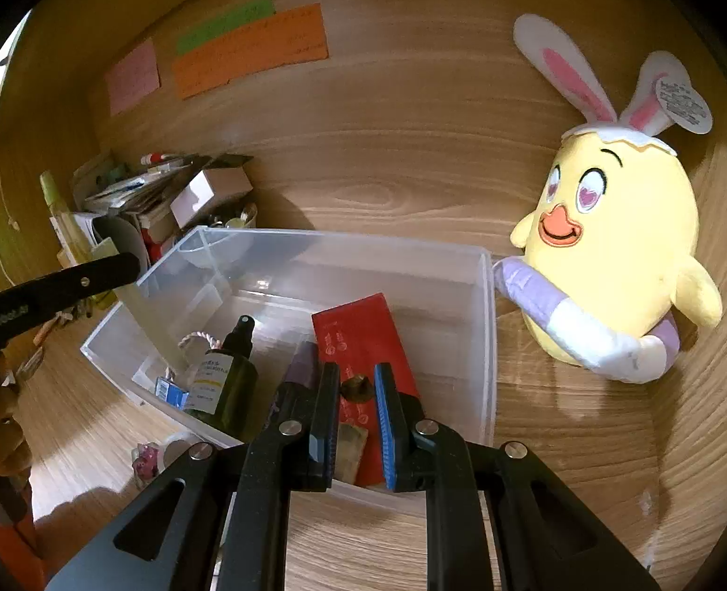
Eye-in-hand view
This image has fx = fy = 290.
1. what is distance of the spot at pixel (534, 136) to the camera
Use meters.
Relative to the camera, the spot at pixel (534, 136) sits at a depth of 0.199 meters.
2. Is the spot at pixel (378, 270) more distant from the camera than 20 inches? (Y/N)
N
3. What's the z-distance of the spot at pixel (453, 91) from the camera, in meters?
From the viewpoint of this photo, the spot at pixel (453, 91) is 0.199 meters away.
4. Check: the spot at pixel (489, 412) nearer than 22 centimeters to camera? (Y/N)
Y
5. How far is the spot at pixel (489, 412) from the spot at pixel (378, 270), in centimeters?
Measured in 3D, the distance from the spot at pixel (489, 412) to the spot at pixel (378, 270) is 13.8 centimeters.
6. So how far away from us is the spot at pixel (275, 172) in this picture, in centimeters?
The spot at pixel (275, 172) lies at roughly 29.9 centimeters from the camera.
